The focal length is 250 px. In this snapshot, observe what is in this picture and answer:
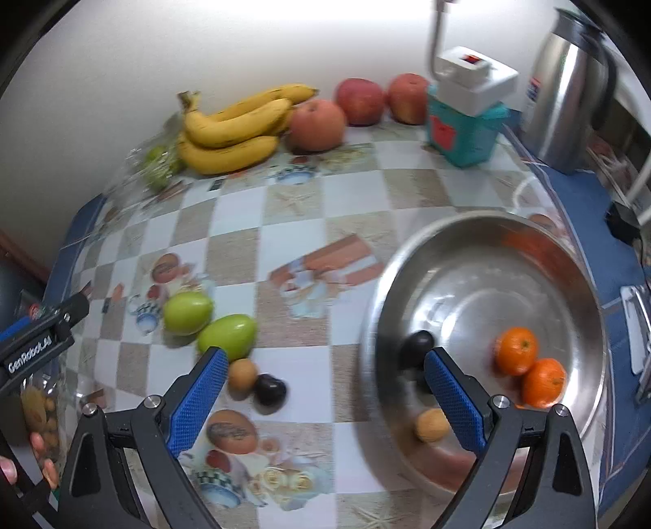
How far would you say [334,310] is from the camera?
0.203 metres

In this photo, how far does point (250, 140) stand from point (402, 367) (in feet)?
1.022

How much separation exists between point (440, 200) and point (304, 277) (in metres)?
0.159

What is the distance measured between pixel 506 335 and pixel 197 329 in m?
0.256

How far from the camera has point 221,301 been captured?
0.226 m

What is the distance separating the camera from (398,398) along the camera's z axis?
15.9cm

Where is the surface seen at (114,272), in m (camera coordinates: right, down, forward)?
(-0.320, -0.012, 0.282)

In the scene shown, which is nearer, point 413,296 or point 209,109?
point 413,296

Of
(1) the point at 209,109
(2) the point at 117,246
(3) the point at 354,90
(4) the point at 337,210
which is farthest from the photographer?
(1) the point at 209,109

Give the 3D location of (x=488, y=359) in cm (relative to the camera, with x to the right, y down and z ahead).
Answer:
(13.2, 6.4, 16.2)

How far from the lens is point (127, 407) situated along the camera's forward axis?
0.192 m

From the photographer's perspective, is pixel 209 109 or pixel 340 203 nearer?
pixel 340 203

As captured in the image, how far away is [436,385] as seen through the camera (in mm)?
93

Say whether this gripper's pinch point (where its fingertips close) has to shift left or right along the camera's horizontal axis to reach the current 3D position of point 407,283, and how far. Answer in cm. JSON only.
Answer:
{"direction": "right", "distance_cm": 6.3}

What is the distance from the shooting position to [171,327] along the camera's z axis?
0.633ft

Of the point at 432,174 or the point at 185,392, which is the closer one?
the point at 185,392

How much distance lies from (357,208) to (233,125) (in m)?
0.197

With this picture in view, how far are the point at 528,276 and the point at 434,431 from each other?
16.5cm

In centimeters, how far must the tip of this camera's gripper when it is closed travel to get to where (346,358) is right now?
6.4

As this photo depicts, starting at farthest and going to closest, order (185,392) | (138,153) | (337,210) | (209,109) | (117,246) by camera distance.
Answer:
1. (138,153)
2. (209,109)
3. (117,246)
4. (337,210)
5. (185,392)

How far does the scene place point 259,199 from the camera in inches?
10.60

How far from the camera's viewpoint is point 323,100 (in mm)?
249

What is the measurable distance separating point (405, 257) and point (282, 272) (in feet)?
0.361

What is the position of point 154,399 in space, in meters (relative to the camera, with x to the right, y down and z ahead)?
(-0.059, 0.041, 0.064)

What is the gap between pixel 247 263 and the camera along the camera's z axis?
237 millimetres

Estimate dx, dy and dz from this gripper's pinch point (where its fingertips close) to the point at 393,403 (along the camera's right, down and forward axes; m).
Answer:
(0.046, 0.048, 0.023)

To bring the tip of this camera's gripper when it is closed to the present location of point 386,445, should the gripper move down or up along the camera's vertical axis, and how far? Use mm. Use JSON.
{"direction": "down", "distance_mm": 65}
